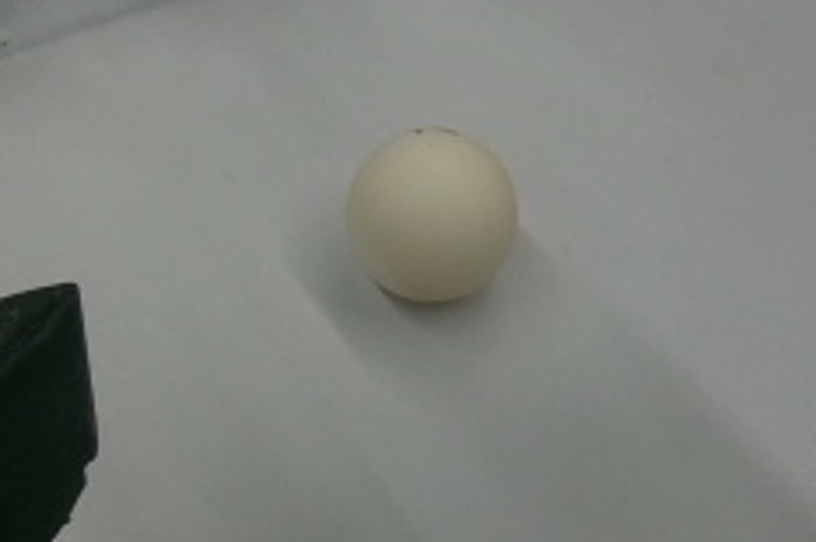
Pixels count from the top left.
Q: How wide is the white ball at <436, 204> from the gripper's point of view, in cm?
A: Around 3.8cm
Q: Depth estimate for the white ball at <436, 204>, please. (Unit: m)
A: Around 0.161m
